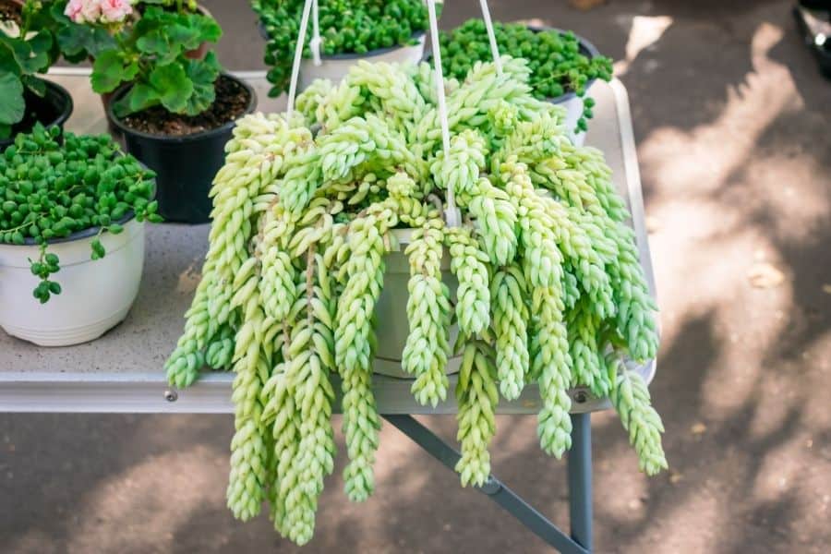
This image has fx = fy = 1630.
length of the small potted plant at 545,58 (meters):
0.2
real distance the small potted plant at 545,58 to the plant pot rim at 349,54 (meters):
0.2
